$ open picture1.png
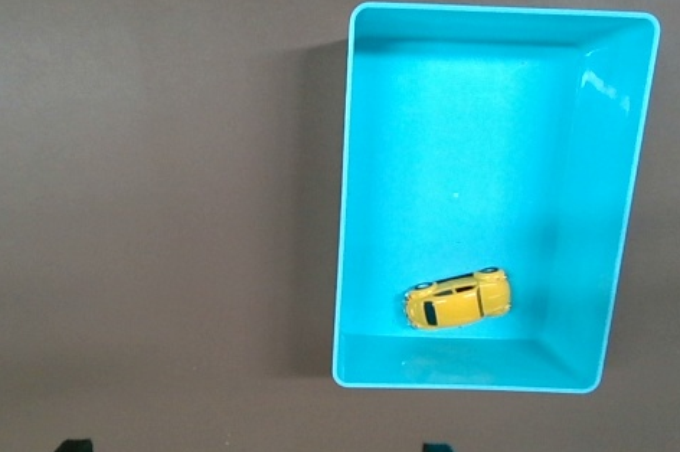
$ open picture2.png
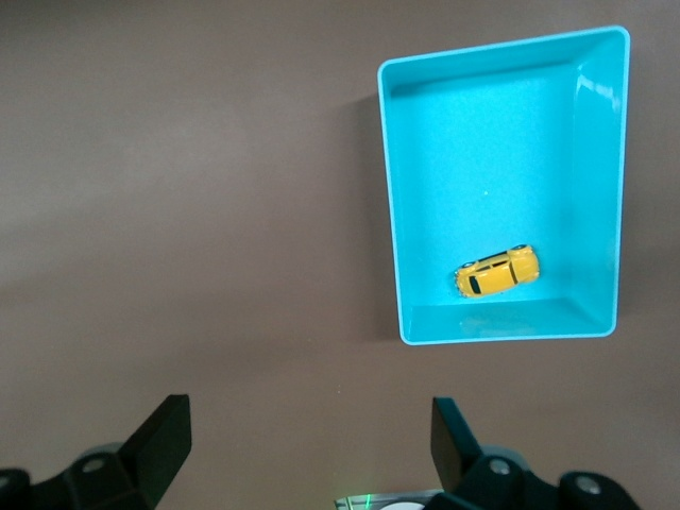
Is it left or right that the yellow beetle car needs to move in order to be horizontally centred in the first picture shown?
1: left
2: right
1
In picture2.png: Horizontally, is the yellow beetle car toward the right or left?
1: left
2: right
2
